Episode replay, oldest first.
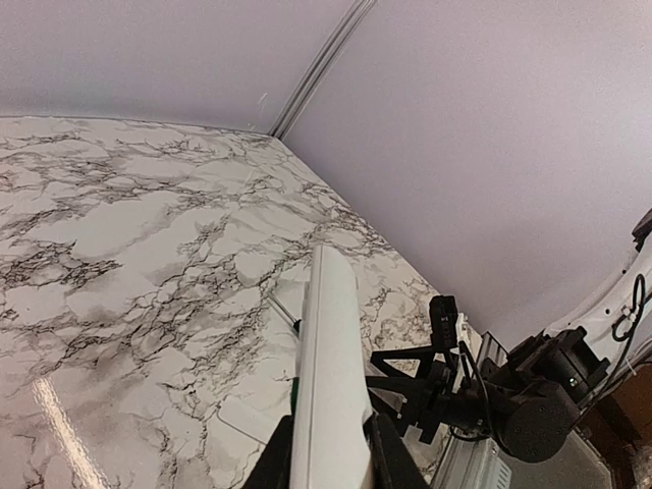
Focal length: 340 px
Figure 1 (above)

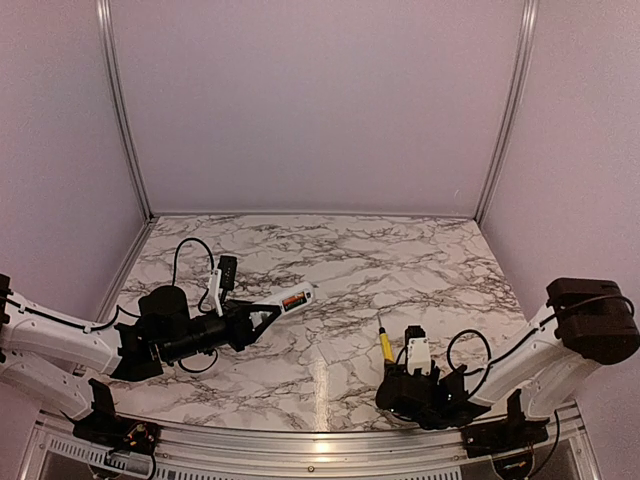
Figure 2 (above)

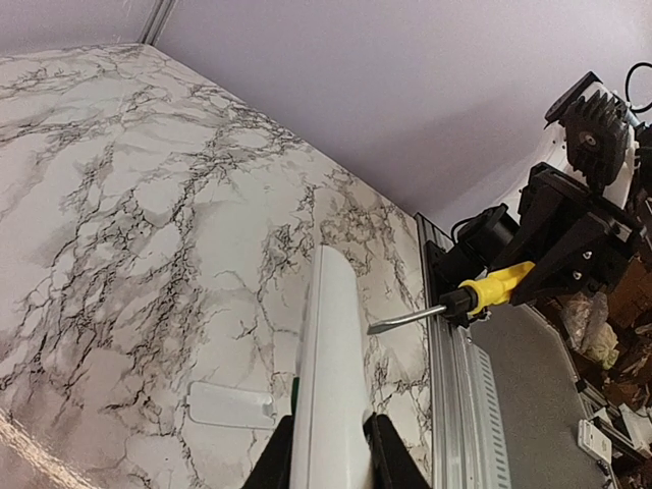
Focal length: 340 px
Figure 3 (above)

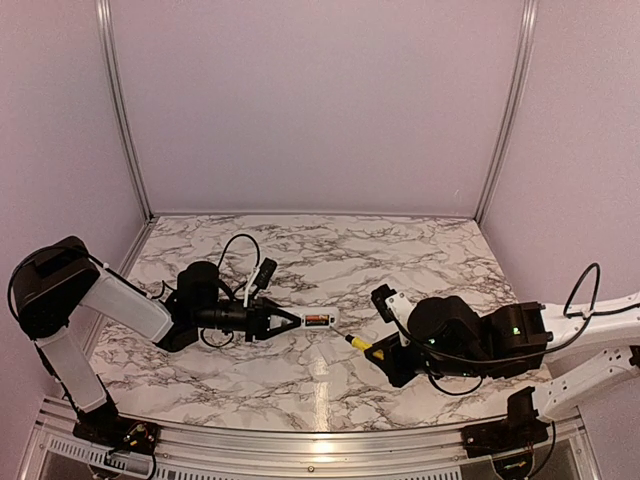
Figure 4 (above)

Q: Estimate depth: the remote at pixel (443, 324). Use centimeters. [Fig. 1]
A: 31.2 centimetres
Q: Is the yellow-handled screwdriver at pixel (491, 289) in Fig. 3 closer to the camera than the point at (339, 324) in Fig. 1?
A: no
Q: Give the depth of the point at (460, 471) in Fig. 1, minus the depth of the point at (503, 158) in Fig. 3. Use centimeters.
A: -28.0 centimetres
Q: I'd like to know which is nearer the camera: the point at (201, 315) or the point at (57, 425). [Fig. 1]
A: the point at (57, 425)
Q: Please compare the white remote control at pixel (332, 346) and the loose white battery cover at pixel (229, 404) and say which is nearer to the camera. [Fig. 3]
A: the white remote control
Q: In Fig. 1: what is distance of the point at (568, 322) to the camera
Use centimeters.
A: 32.5 centimetres
